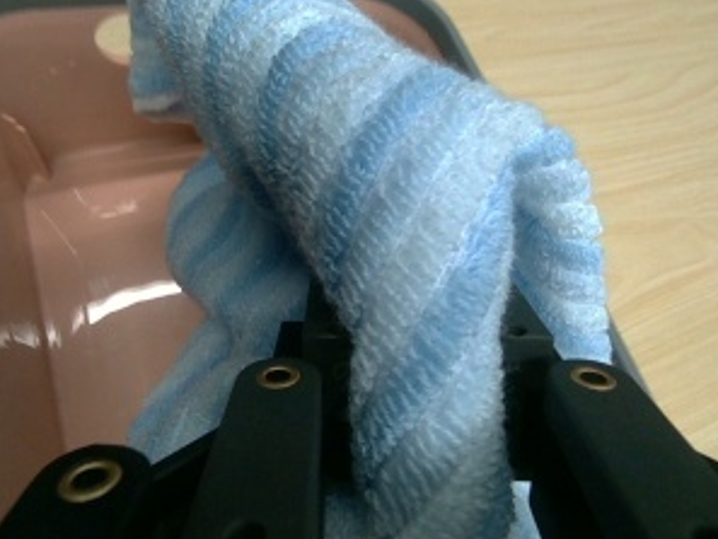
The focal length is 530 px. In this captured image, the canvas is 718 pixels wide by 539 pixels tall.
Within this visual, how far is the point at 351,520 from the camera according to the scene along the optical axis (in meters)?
0.08

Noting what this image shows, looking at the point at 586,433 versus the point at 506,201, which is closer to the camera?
the point at 586,433

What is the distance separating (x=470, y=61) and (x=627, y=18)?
10.99 inches

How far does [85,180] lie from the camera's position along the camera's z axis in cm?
24.3

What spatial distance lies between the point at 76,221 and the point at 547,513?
231 millimetres

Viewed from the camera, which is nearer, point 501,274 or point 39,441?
point 501,274

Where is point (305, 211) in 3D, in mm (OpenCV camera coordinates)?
(-9, -10, 88)

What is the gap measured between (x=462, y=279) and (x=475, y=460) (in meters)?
0.03

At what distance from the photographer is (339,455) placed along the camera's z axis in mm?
80

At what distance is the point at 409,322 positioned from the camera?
0.07 m

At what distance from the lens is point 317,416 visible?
65 mm

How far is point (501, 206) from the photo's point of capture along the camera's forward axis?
8.1 centimetres

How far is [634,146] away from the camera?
0.35 meters

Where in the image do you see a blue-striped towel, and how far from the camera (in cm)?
(390, 213), 7.9 cm

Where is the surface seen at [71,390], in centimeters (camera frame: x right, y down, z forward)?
(-11.5, 4.8, 20.9)

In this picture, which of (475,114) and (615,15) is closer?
(475,114)

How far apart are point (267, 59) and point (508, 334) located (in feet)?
0.21

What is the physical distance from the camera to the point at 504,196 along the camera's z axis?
0.08m
